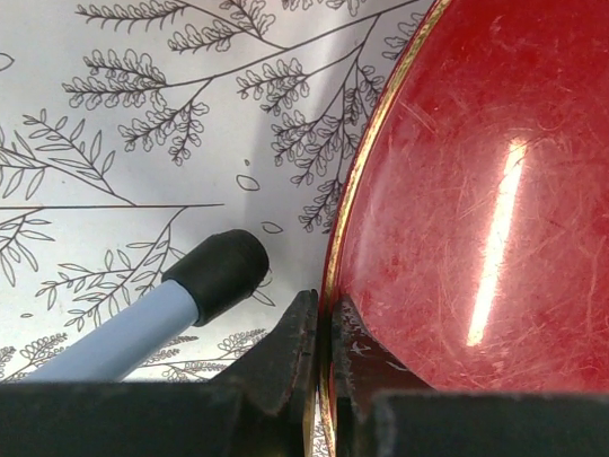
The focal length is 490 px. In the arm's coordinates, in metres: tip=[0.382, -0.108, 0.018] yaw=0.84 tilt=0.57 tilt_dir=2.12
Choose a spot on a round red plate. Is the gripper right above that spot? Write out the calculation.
Round red plate: pixel (575, 209)
Going straight down, the gripper lands at: (321, 297)
Offset right in the image ≈ 0.082 m
Offset up in the image ≈ 0.027 m
Image right, in the arm's axes = (cos(yaw), sin(yaw)) = (cos(0.84), sin(0.84)) = (0.667, 0.745)
Image up, in the arm's axes = (-sin(yaw), cos(yaw)) = (-0.745, 0.667)
Move = offset right * image right + offset up * image up = 0.082 * (0.667, 0.745) + 0.027 * (-0.745, 0.667) = (0.035, 0.079) m
Target = tip + move = (0.382, -0.108) + (0.035, 0.079) = (0.417, -0.029) m
Length of the move = sqrt(0.035^2 + 0.079^2) = 0.086 m
Lined up (within 0.02 m)? 0.086 >= 0.02, so no
